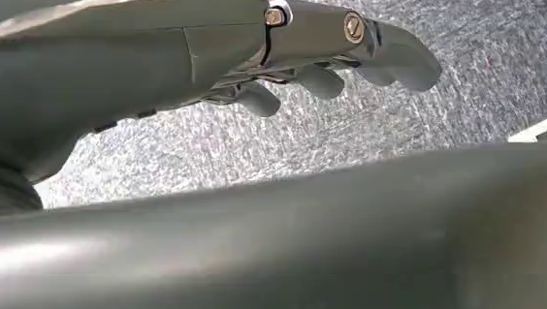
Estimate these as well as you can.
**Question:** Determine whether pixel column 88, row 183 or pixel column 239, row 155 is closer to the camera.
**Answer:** pixel column 239, row 155

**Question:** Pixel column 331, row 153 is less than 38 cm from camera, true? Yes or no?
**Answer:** no

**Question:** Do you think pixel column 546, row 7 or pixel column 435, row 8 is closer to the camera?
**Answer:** pixel column 546, row 7

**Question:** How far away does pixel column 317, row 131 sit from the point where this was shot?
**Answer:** 67.0 cm

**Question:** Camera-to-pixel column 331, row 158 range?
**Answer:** 65.1 cm

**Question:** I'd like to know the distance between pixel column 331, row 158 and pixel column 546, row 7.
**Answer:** 35.6 cm

